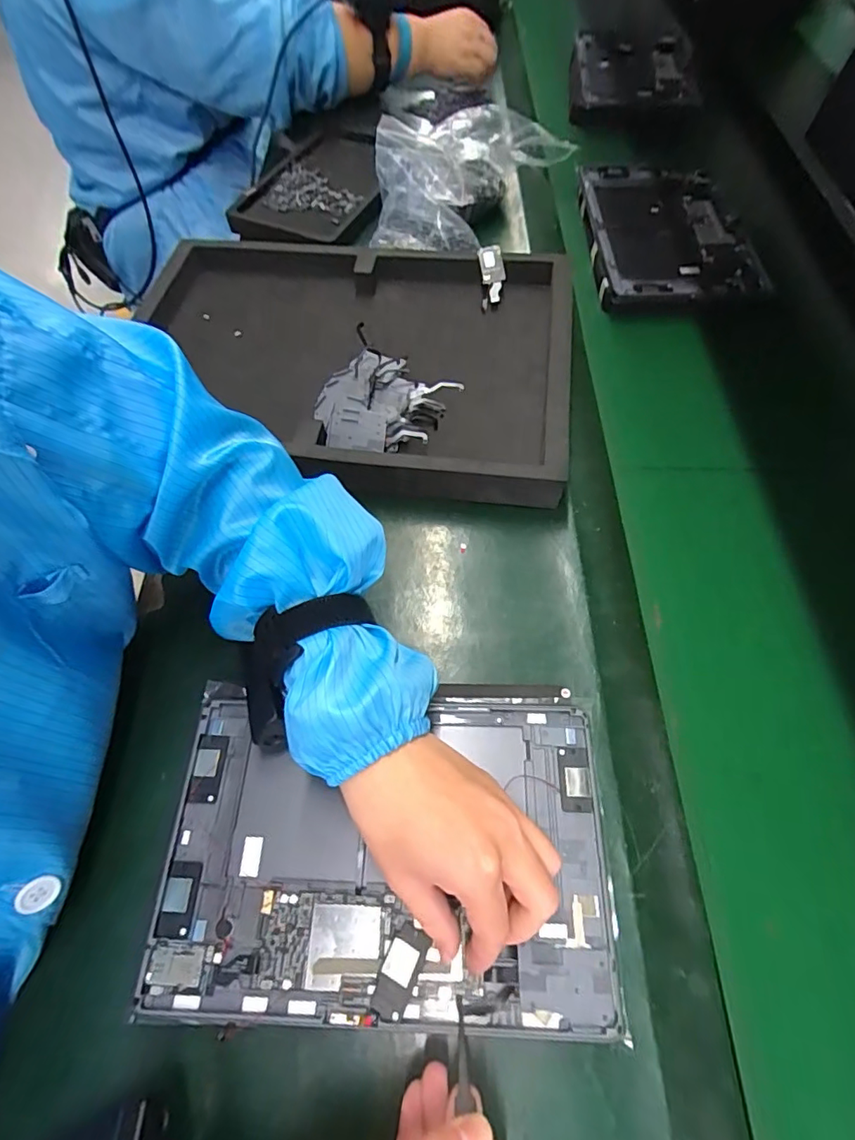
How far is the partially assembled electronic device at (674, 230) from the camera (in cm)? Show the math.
Edge pixels: (592, 274), (767, 274)
Physical size ≈ 20.5 cm
Apparent size = 767 - 592 = 175 px
Focal length ≈ 520 px
Distance from the camera = focal length * physical size / apparent size = 520 * 20.5 / 175 = 60.9 cm
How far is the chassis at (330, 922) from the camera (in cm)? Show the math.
Edge pixels: (150, 922), (616, 922)
Physical size ≈ 27.5 cm
Apparent size = 616 - 150 = 466 px
Distance from the camera = focal length * physical size / apparent size = 520 * 27.5 / 466 = 30.7 cm
